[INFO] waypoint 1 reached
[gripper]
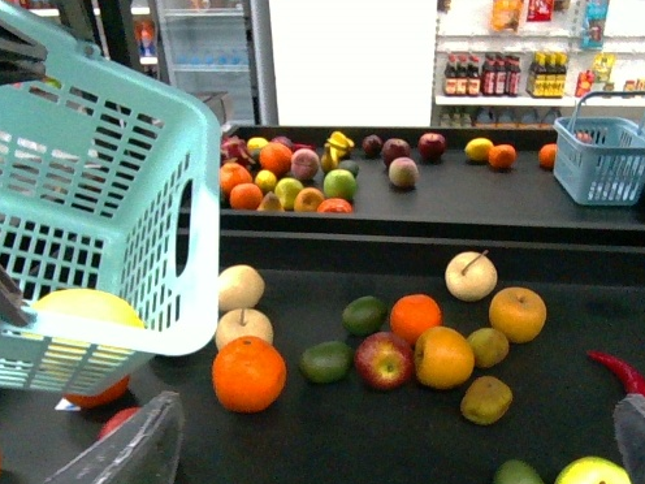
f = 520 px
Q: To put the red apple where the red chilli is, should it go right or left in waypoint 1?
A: Right
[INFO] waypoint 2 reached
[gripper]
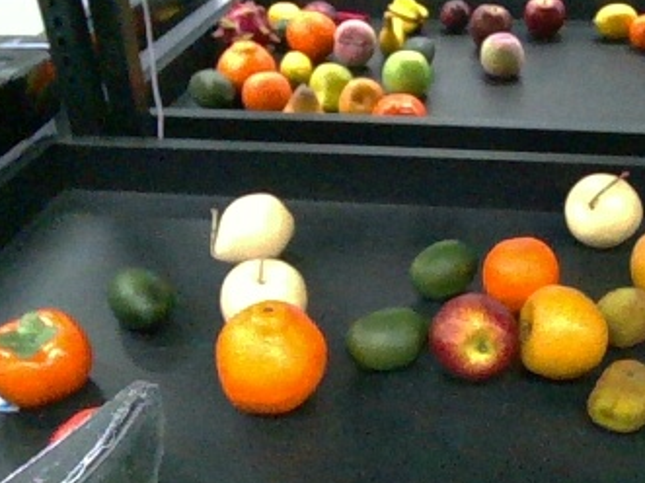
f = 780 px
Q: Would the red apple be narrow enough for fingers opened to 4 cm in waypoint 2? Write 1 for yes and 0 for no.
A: 0
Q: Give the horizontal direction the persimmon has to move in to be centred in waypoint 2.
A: Right
